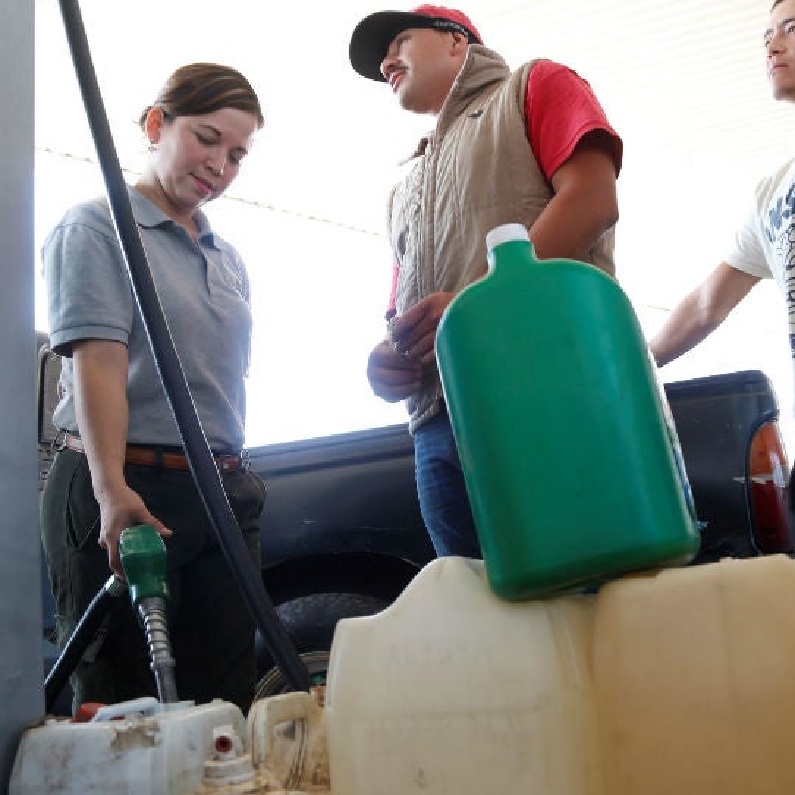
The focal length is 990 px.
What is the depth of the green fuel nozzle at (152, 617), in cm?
140.3
